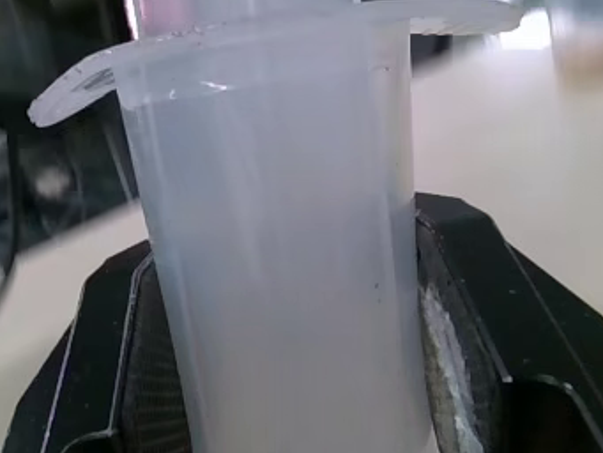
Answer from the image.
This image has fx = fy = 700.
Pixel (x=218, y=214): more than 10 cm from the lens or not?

no

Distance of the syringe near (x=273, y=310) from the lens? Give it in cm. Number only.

8.0

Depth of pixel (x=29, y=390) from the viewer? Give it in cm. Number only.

6.5

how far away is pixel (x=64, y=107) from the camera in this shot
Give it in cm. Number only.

8.7

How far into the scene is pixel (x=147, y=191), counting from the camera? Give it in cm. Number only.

8.1

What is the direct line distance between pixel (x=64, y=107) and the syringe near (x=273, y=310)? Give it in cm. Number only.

3.8

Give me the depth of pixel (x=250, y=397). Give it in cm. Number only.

8.3

